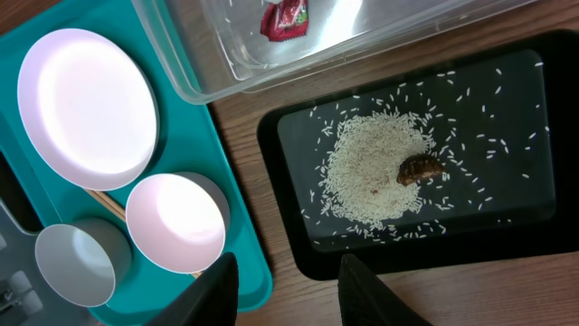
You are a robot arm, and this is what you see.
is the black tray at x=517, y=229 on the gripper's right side yes
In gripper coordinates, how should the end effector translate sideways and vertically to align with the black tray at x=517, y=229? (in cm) right by 23.0 cm; down by 11.1 cm
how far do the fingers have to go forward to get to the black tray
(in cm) about 16.6 cm
